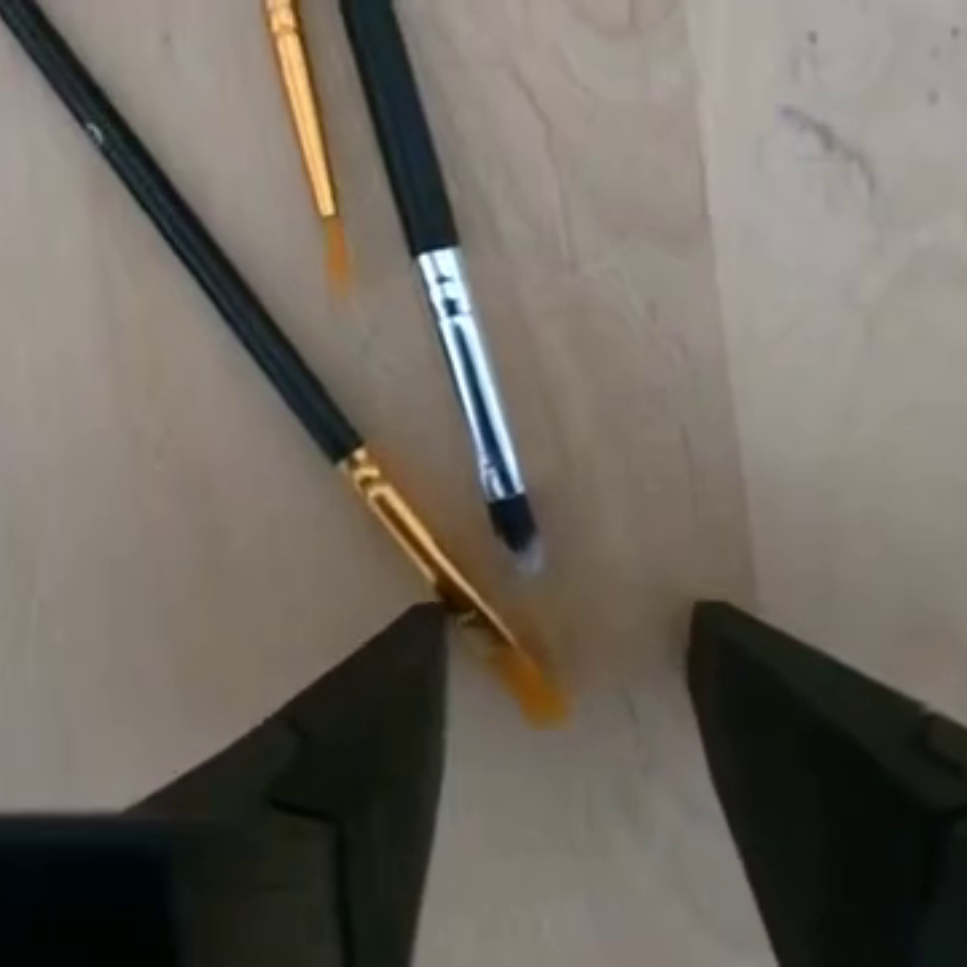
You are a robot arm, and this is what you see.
Of the right or left border of the picture, which does the thin brush at [248, 320] sit away from?
a: left b: right
b
If the photo is rotated 90 degrees clockwise, which ends up farther left: the thin brush at [248, 320] or the gold ferrule at [283, 38]?
a: the thin brush b: the gold ferrule
a
Would the gold ferrule at [283, 38] be right of centre in a horizontally flipped copy of this image?
a: yes b: no
a
Sweeping upward from the bottom border of the picture, would the thin brush at [248, 320] be reached before the gold ferrule at [283, 38]?
a: no b: yes
b
